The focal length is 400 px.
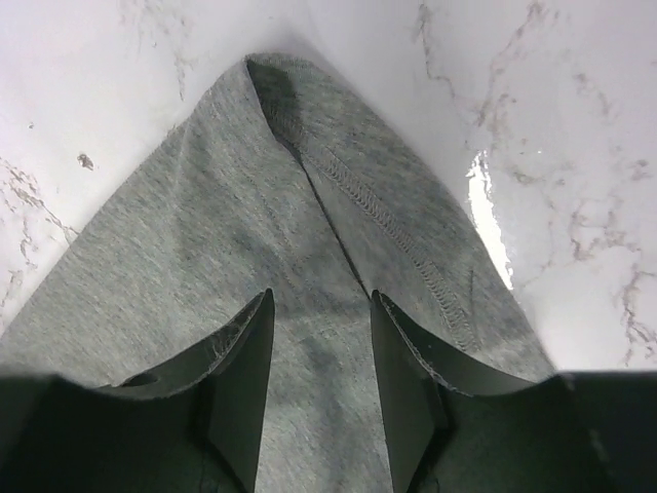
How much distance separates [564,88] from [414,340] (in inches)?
3.56

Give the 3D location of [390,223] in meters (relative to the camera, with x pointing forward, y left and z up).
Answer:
(0.145, -0.023, 0.009)

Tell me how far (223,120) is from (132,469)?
11.6cm

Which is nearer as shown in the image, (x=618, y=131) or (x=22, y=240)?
(x=618, y=131)

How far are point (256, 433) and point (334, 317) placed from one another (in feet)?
0.205

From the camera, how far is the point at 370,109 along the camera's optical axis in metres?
0.134

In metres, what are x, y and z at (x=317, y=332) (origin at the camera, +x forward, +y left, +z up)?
(0.169, 0.004, -0.035)

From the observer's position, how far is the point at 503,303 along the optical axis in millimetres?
149

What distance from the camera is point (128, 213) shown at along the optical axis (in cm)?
16.9

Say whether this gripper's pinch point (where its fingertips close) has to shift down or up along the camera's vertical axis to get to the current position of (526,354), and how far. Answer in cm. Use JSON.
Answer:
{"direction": "down", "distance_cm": 2.1}

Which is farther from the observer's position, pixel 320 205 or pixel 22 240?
pixel 22 240

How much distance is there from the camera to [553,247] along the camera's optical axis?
0.139 meters

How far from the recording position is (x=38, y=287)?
198 mm

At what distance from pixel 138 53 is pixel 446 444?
0.157 m

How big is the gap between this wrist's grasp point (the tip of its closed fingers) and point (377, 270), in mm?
25

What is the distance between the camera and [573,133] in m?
0.125

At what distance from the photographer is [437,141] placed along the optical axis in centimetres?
13.4

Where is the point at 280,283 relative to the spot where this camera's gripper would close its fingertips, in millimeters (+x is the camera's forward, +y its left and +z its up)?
(13, 17, 6)

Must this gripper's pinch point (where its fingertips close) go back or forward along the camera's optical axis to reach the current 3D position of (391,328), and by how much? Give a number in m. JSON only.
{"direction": "back", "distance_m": 0.042}

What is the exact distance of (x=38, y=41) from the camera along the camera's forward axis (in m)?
0.150

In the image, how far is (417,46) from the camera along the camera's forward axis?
12.5 centimetres

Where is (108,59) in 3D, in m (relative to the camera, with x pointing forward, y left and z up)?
(0.147, 0.081, 0.070)

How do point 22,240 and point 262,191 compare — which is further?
point 22,240

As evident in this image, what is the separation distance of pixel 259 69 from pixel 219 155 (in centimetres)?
3.3

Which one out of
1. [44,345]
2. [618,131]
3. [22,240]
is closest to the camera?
[618,131]

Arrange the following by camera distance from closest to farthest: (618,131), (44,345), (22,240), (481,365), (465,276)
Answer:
(481,365) → (618,131) → (465,276) → (22,240) → (44,345)

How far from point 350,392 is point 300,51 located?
139 mm
